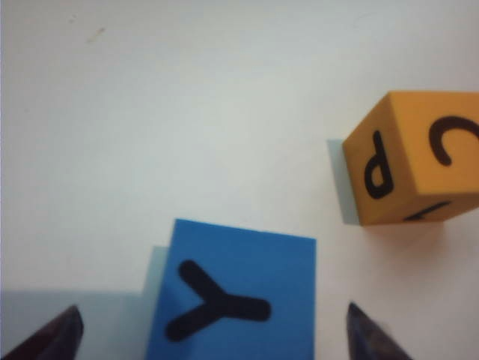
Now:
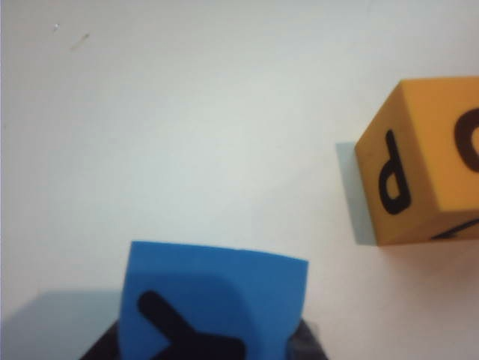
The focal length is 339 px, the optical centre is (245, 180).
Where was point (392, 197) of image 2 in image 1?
[376, 185]
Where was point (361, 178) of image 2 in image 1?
[348, 170]
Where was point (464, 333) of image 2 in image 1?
[428, 296]
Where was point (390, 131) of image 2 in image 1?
[377, 131]
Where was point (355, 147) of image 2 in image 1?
[343, 144]
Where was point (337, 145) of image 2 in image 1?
[327, 141]
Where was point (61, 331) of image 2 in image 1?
[94, 297]
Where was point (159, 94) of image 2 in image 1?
[172, 89]
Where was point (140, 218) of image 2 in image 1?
[160, 199]
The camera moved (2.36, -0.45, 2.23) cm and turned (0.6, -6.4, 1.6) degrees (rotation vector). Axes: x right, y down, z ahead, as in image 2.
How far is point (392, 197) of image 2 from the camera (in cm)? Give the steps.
In image 1: (376, 185)
Lens distortion: small
Corrected for the turn = (376, 185) rotated by (-0.6, 6.4, -1.6) degrees = (422, 185)
Disparity in x = 422 - 392 = 30 px
Pixels from centre = 422 - 245 = 177 px
Depth = (focal length * move right - pixels from centre * move ahead) / disparity = (339 * 2.36 - 177 * 2.23) / 30 = (800.04 - 394.71) / 30 = 405.33 / 30 = 13.5 cm
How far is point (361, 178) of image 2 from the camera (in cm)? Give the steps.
In image 1: (348, 170)
Lens distortion: small
Corrected for the turn = (348, 170) rotated by (-0.6, 6.4, -1.6) degrees = (391, 170)
Disparity in x = 391 - 361 = 30 px
Pixels from centre = 391 - 245 = 146 px
Depth = (focal length * move right - pixels from centre * move ahead) / disparity = (339 * 2.36 - 146 * 2.23) / 30 = (800.04 - 325.58) / 30 = 474.46 / 30 = 15.8 cm
